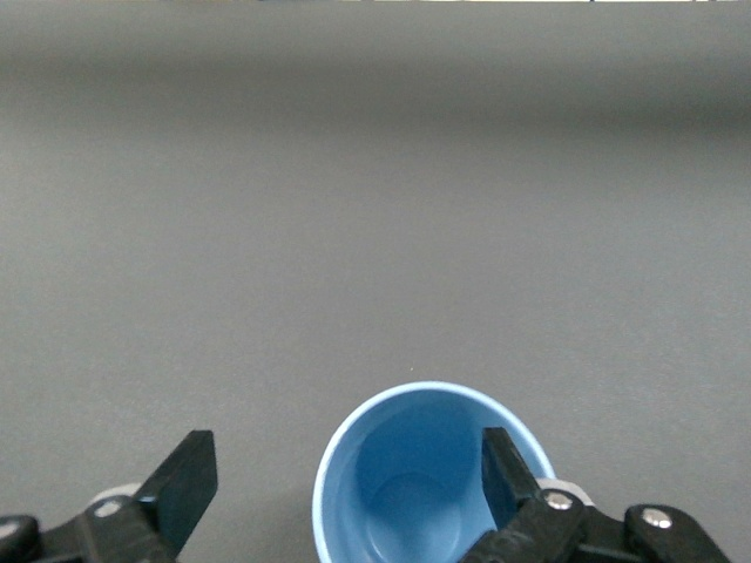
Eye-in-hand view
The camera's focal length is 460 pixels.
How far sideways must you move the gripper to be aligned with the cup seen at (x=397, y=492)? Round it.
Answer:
About 2 cm to the right, I think.
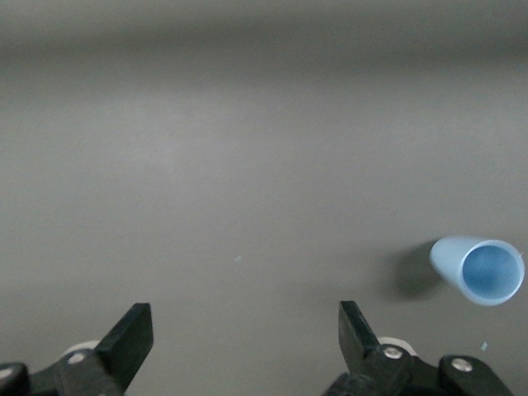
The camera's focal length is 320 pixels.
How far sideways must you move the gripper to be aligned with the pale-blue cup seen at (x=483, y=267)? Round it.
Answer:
About 32 cm to the right, I think.
